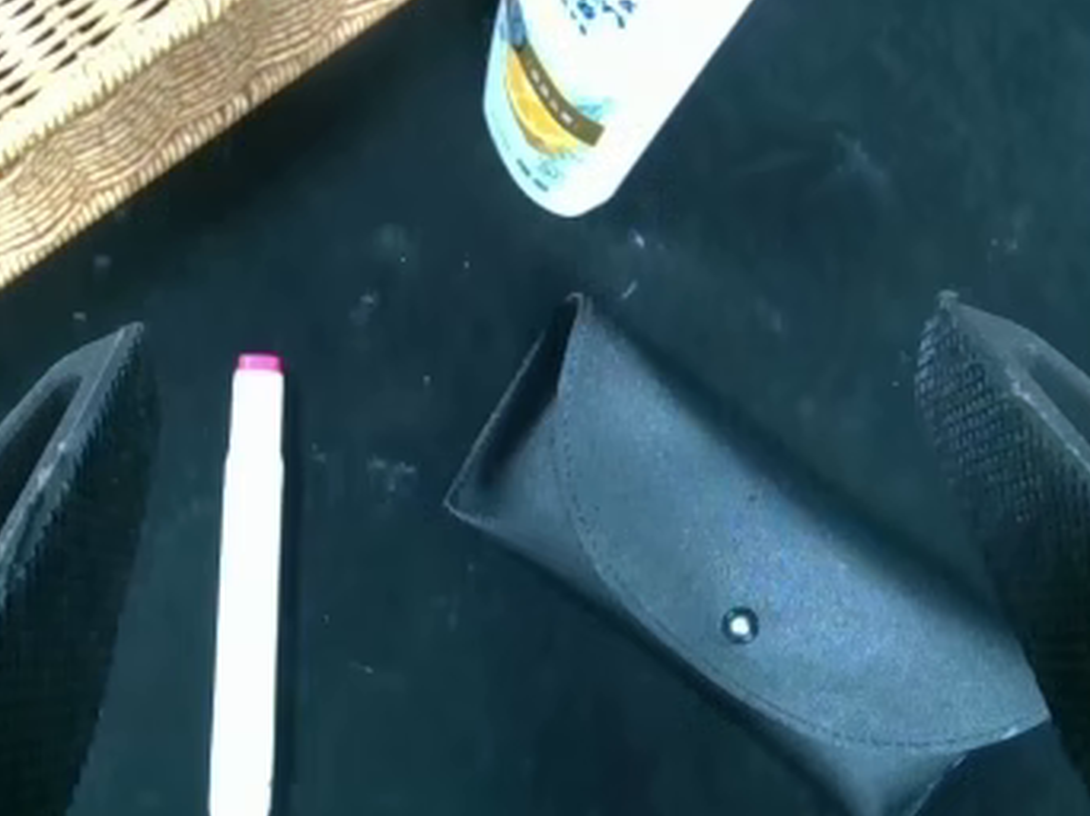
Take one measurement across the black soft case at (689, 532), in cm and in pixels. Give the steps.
Physical size ≈ 15.7 cm
Edge pixels: (509, 391), (970, 753)
Size in pixels = sqrt((970 - 509)^2 + (753 - 391)^2) = 586 px
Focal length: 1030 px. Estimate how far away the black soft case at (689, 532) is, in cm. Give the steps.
Distance = focal length * physical size / size in pixels = 1030 * 15.7 / 586 = 27.6 cm
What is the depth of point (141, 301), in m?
0.303
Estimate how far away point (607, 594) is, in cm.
28.0
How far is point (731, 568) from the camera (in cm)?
27.0
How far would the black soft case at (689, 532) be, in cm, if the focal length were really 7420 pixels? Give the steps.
Distance = focal length * physical size / size in pixels = 7420 * 15.7 / 586 = 198.8 cm
